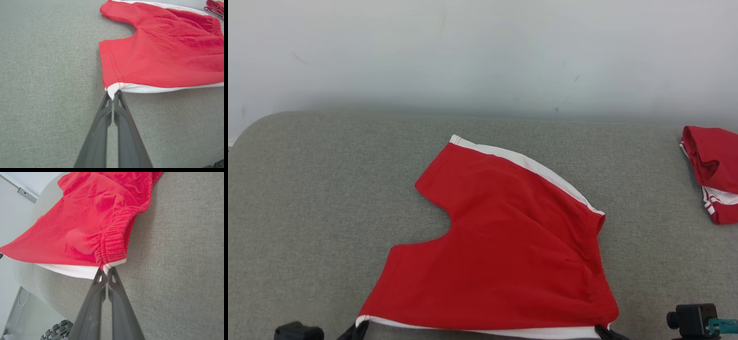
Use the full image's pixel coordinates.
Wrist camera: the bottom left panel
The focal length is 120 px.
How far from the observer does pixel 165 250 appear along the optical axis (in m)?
0.122

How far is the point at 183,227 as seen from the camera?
0.389 ft

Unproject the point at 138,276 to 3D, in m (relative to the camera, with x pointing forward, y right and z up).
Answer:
(0.131, 0.030, -0.024)

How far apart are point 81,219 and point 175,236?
156 mm

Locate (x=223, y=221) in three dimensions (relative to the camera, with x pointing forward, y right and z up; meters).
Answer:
(0.102, 0.102, 0.032)

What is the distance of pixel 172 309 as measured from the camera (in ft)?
0.346

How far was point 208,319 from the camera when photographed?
0.295ft

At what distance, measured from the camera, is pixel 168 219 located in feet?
0.425

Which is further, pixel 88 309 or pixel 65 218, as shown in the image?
pixel 65 218

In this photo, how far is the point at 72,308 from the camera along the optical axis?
0.619 ft

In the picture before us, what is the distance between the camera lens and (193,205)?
12.0 cm

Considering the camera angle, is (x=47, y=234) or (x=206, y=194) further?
(x=47, y=234)

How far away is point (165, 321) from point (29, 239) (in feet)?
0.921

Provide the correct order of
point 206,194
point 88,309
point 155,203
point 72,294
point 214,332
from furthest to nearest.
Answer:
point 72,294, point 155,203, point 206,194, point 214,332, point 88,309

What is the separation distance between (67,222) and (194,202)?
206 mm

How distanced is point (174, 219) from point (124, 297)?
108mm

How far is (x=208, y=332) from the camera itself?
0.088 metres
